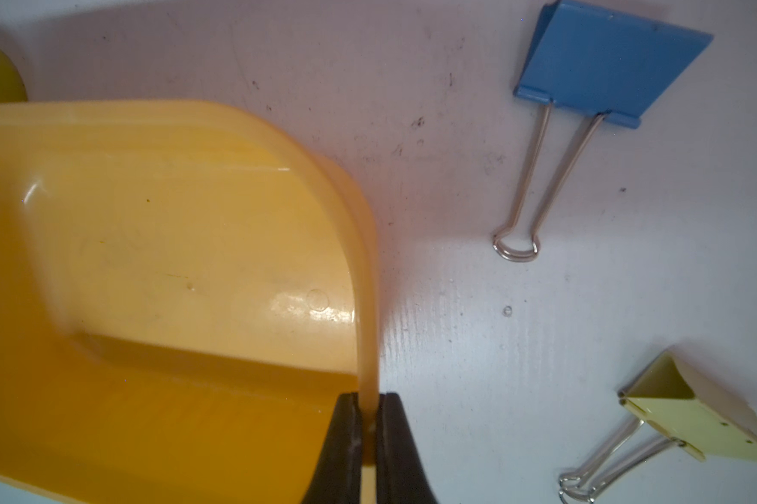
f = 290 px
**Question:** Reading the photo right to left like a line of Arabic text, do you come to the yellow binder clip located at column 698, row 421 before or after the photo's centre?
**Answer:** before

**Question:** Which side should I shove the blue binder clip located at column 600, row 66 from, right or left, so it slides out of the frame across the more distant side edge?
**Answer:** right

